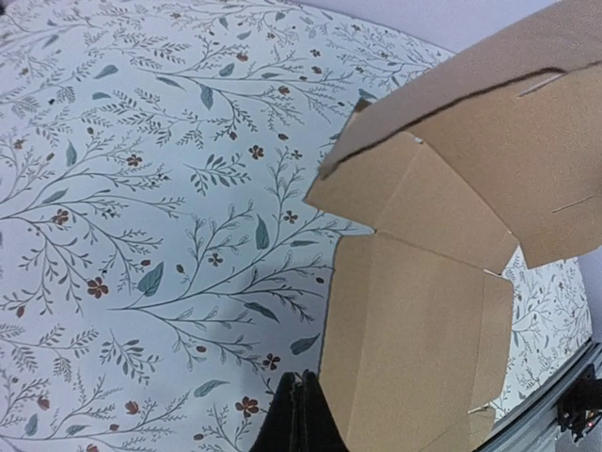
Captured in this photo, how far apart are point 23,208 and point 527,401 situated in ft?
2.25

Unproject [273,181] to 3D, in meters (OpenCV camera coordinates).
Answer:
(-0.025, -0.041, 0.329)

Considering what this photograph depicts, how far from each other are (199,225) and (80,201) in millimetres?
119

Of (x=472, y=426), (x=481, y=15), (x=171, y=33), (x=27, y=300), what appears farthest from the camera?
(x=481, y=15)

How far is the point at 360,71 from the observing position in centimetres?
45.4

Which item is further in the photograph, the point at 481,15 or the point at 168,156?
the point at 481,15

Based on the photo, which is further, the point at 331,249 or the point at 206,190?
the point at 331,249

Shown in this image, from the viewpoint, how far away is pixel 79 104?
0.918 ft

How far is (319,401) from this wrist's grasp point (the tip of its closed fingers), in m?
0.02

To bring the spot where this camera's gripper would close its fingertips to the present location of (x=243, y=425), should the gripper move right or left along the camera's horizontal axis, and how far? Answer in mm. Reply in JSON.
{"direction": "left", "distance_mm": 47}

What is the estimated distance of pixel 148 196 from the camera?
277 millimetres

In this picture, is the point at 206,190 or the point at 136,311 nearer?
the point at 136,311

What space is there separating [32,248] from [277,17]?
0.46m

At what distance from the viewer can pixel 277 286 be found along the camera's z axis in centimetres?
29.1

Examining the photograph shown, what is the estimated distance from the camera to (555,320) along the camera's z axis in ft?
1.43

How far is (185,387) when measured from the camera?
23.1cm

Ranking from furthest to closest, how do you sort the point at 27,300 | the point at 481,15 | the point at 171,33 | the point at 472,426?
the point at 481,15, the point at 171,33, the point at 472,426, the point at 27,300

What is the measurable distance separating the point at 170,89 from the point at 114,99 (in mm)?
66

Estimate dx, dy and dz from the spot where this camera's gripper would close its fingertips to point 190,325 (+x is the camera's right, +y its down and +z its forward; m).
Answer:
(-0.091, 0.035, 0.159)

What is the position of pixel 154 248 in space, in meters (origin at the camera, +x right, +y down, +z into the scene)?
(-0.126, 0.024, 0.264)

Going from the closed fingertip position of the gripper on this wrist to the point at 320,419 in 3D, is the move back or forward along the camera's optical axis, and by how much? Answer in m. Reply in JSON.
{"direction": "back", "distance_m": 0.026}

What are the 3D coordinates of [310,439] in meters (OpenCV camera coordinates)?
(0.003, 0.049, 0.060)

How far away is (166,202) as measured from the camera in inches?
11.10

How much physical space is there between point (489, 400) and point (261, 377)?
29.6cm

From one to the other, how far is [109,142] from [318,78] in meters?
0.28

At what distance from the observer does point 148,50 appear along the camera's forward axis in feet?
1.10

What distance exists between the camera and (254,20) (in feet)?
1.37
